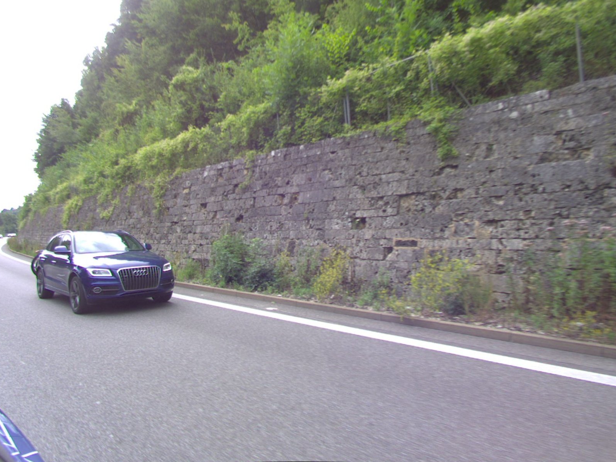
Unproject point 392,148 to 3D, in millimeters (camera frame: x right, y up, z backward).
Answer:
(1839, 1739, -8377)

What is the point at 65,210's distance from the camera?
25.6 m

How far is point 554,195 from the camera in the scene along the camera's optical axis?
6.15 metres

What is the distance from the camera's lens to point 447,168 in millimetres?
7497

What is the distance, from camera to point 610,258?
5225 mm

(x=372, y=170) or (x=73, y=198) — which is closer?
(x=372, y=170)

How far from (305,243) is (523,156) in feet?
16.1

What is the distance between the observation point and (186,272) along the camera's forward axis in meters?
11.6

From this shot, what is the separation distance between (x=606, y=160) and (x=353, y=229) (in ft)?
15.0

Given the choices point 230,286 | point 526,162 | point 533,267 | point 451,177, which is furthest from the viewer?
point 230,286

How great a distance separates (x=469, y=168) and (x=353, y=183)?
2.59 metres

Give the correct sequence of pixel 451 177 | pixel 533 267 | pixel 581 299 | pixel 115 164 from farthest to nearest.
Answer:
1. pixel 115 164
2. pixel 451 177
3. pixel 533 267
4. pixel 581 299

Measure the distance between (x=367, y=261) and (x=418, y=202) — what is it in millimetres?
1576

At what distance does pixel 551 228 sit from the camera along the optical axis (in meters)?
6.08

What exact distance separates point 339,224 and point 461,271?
304 cm

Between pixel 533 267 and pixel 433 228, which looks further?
pixel 433 228

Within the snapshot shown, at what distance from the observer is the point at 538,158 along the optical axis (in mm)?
6418

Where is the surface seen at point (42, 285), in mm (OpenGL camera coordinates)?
(-6538, -1318, -9391)

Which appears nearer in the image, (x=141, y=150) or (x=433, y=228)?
(x=433, y=228)

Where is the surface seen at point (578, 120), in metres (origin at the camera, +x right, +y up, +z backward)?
(4.35, 1.73, -6.24)

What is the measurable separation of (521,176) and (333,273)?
12.7ft

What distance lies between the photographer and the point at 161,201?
15.3 m

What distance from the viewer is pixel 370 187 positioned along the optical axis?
27.9 feet
